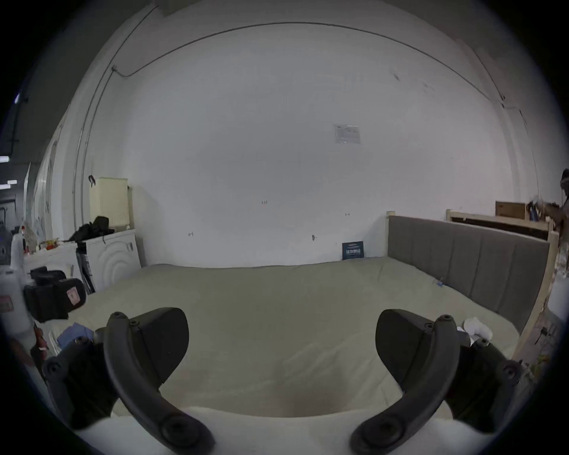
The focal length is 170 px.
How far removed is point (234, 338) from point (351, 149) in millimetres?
1366

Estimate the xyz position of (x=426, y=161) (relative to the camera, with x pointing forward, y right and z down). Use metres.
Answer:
(1.116, 1.316, -0.615)

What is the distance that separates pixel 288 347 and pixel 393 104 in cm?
192.1

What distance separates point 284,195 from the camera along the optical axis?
119.5 cm

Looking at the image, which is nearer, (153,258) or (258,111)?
(258,111)

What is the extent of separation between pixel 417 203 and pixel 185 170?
1991 millimetres

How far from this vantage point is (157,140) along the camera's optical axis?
1143 mm

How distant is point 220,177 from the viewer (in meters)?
1.180

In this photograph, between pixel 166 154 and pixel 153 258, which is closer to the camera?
pixel 166 154

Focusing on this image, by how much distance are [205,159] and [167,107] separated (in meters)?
0.824

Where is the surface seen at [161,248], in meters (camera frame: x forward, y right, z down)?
(1.263, -1.118, 0.183)

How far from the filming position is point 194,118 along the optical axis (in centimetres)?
111.7

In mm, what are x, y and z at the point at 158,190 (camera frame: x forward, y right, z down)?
(1203, -1127, -335)

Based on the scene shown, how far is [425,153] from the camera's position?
1.107m

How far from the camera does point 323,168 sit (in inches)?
46.04

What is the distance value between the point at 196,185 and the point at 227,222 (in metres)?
0.395

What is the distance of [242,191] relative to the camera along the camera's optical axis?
3.908ft

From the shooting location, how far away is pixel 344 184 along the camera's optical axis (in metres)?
1.180

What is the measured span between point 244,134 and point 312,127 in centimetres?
52.6

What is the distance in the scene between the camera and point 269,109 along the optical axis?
1.114 metres
